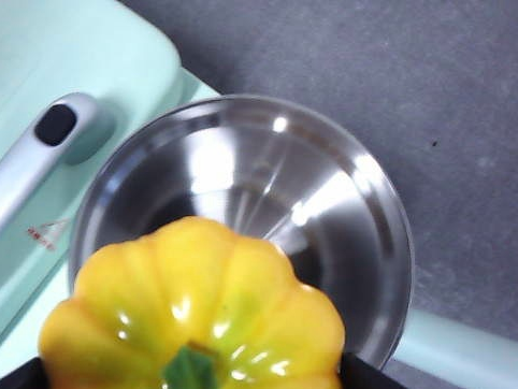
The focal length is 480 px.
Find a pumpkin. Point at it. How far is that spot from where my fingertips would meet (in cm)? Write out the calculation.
Where the fingertips would meet: pixel (195, 372), depth ≈ 12.3 cm
Pumpkin: pixel (193, 371), depth ≈ 10.2 cm
Ahead = object depth - fingertip depth = 10.2 - 12.3 = -2.1 cm
Right of the fingertips ≈ 0.0 cm
Down from the fingertips ≈ -0.5 cm
Distance = sqrt(ahead^2 + right^2 + down^2) = sqrt((-2.1)^2 + 0.0^2 + (-0.5)^2) = 2.2 cm
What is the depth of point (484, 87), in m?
0.375
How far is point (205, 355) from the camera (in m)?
0.104
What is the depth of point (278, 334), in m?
0.108
